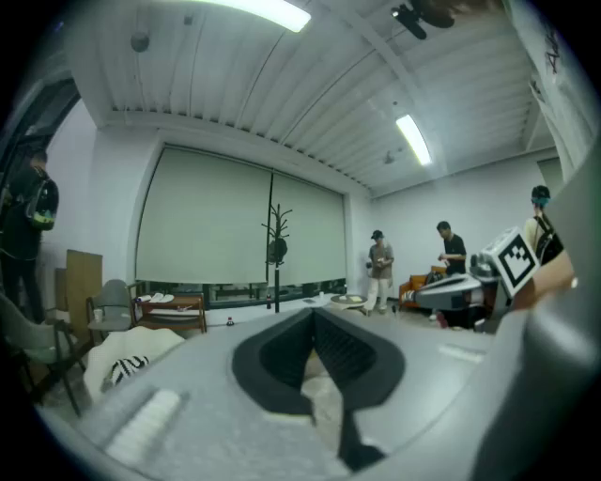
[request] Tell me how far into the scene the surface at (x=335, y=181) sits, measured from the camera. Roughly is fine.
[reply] 2.6 m.
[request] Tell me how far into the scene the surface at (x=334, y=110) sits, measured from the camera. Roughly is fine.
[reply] 1.4 m.
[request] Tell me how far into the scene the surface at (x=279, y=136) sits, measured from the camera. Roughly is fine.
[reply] 1.8 m.
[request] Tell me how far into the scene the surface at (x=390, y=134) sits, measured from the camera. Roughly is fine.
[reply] 1.6 m.
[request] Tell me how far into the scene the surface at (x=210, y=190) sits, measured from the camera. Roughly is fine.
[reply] 1.6 m.
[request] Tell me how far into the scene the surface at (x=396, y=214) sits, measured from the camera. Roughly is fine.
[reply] 3.0 m.
